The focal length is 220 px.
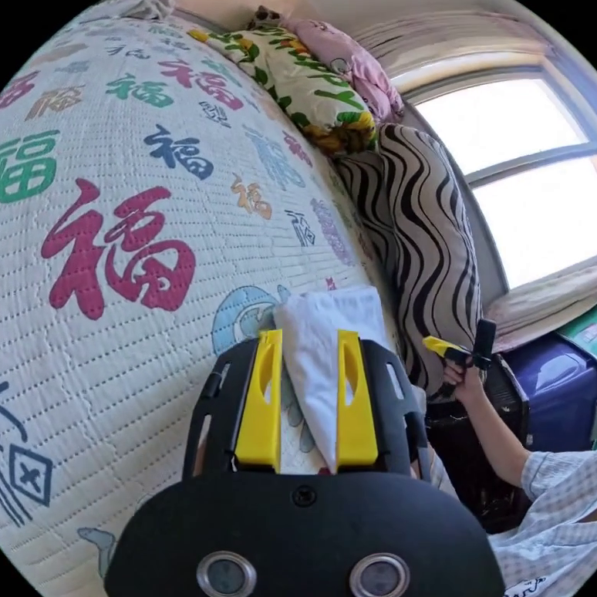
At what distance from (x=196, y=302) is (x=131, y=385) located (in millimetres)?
81

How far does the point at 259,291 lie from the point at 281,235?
113 mm

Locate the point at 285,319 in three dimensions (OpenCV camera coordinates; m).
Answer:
(-0.014, 0.021, 0.217)

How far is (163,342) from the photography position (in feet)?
0.436

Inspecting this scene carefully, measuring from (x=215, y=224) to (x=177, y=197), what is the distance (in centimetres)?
4.9

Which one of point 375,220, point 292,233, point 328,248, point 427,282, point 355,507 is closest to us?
point 355,507

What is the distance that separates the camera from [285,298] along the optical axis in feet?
0.843

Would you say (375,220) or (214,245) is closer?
(214,245)

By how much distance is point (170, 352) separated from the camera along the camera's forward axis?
0.135 meters

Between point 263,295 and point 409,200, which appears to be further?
point 409,200

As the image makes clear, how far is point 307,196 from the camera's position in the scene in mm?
453

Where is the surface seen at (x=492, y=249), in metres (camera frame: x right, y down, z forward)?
(1.059, -0.312, 0.891)

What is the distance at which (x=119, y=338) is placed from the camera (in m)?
0.110

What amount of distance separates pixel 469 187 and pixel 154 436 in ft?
5.036

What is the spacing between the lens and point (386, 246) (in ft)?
2.822

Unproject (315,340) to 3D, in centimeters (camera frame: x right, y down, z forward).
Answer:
(1.8, 4.6, 23.5)

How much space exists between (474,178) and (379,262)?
103.0 centimetres

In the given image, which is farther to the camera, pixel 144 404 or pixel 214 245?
pixel 214 245

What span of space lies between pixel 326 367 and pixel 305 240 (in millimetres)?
214

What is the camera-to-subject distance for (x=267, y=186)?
329 mm

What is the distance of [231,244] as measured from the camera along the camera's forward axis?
22.0 cm

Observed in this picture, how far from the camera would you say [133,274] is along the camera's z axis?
0.131 meters

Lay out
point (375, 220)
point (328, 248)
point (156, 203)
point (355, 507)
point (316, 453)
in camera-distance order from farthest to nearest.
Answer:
1. point (375, 220)
2. point (328, 248)
3. point (316, 453)
4. point (156, 203)
5. point (355, 507)
